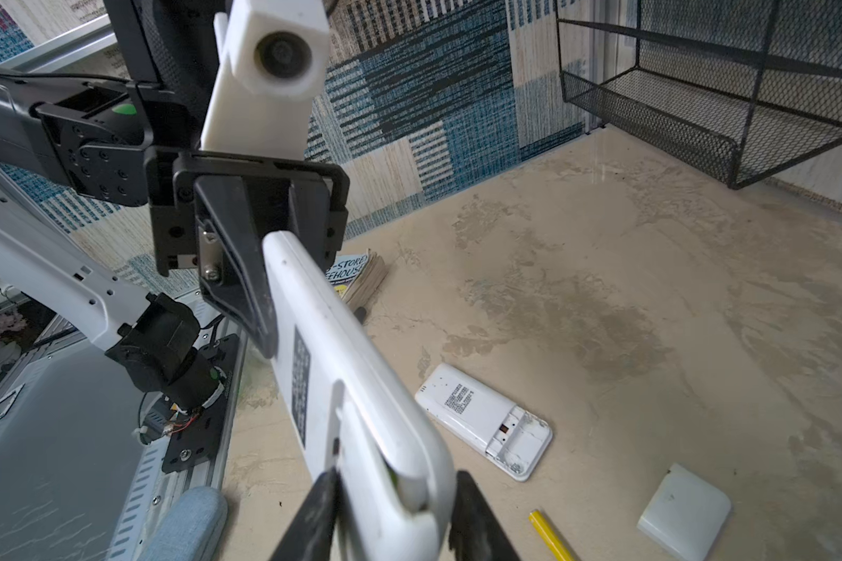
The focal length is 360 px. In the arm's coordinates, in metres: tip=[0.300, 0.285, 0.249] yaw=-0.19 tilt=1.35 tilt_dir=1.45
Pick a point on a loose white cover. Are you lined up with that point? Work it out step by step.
Loose white cover: at (683, 521)
Going straight down, the gripper lands at: (391, 497)
Offset right in the picture ≈ 0.139 m
Offset up in the picture ≈ 0.052 m (measured parallel to the ground, though from here the point appears below the landing spot)
Picture right, in the arm's axes = (cos(yaw), sin(yaw)) = (cos(-0.19), sin(-0.19)) = (0.982, -0.189)
Picture up, in the arm's axes = (-sin(yaw), cos(yaw)) = (0.189, 0.982)
Move = offset right · picture right + offset up · picture up = 0.139 · (0.982, -0.189) + 0.052 · (0.189, 0.982) = (0.146, 0.025) m
Goal = tip + move = (0.300, 0.285) + (0.146, 0.025) = (0.446, 0.310) m
Distance to move = √(0.146² + 0.025²) = 0.148 m
Lined up (within 0.02 m)? 0.148 ≥ 0.02, so no
